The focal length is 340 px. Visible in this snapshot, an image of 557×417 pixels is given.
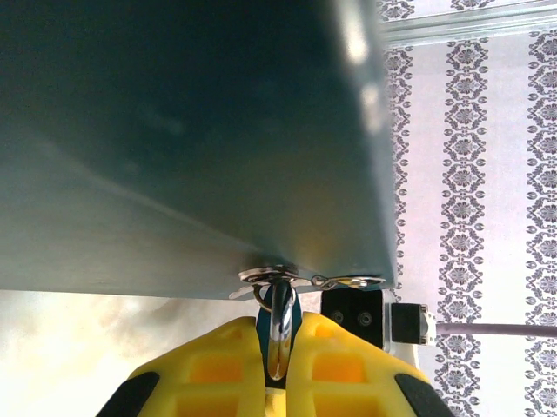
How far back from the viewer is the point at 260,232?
0.226ft

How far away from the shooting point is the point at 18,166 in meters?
0.043

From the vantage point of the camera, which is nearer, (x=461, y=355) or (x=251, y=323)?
(x=251, y=323)

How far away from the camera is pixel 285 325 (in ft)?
0.251

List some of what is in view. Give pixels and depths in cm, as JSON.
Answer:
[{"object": "shiny shackle", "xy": [280, 313], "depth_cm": 7.8}, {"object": "dark box", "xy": [191, 130], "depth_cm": 3.9}, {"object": "silvery hasp", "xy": [268, 276], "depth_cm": 9.4}]

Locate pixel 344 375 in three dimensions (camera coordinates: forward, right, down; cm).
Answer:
(7.2, 1.5, 3.5)

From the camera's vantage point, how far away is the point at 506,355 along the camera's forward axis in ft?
1.867

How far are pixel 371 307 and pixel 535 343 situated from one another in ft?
1.766

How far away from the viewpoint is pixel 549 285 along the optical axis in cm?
56.0

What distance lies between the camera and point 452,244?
2.032 ft

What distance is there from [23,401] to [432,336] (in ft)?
0.664

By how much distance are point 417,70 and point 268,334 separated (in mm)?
737

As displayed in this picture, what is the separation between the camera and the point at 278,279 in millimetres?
91

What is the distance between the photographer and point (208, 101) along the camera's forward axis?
0.035m

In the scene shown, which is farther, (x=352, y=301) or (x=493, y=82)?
(x=493, y=82)

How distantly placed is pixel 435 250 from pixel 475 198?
0.388 ft

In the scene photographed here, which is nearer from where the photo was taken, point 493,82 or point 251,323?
point 251,323

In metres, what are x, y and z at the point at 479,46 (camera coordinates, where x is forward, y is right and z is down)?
(0.647, 0.394, -0.316)
